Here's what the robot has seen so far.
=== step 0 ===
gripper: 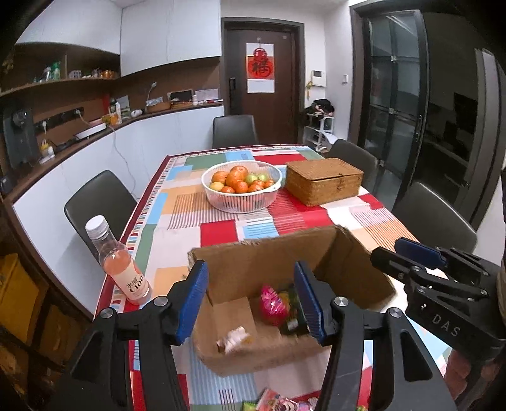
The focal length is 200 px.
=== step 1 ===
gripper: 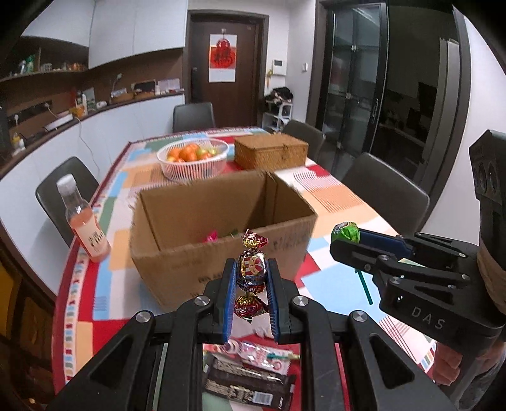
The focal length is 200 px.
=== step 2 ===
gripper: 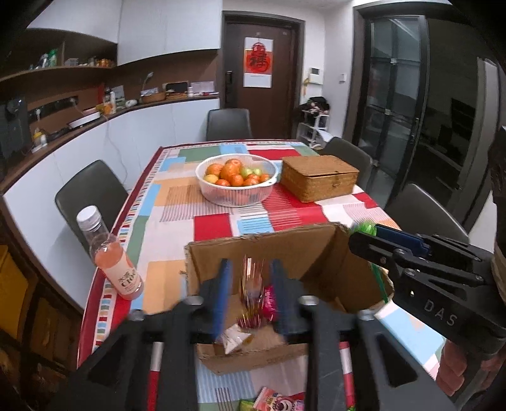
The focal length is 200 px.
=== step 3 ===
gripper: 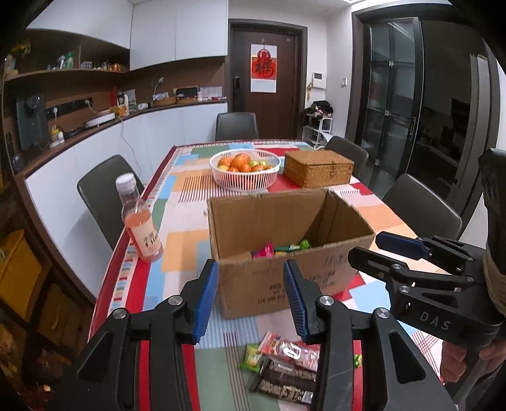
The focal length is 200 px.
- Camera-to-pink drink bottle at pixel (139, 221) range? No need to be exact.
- The depth is 335 millimeters.
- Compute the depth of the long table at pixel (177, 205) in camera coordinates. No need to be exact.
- About 571 millimeters from the camera.
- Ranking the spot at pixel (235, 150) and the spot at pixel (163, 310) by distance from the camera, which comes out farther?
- The spot at pixel (235, 150), I'd say.
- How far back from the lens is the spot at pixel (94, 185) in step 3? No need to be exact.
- 620 millimeters from the camera.
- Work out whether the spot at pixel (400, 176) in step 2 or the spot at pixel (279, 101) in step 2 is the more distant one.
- The spot at pixel (279, 101) in step 2 is the farther one.
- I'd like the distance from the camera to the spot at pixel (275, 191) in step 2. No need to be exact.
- 638 millimeters.
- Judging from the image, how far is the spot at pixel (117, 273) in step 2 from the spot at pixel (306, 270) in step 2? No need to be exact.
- Approximately 336 millimeters.
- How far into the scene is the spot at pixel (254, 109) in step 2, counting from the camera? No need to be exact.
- I'd say 2164 millimeters.
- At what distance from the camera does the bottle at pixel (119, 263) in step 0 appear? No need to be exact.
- Close to 267 millimeters.
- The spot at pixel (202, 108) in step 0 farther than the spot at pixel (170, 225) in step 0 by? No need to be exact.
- The spot at pixel (202, 108) in step 0 is 1112 millimeters farther back.
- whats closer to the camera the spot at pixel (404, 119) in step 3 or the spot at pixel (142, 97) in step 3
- Looks like the spot at pixel (404, 119) in step 3.
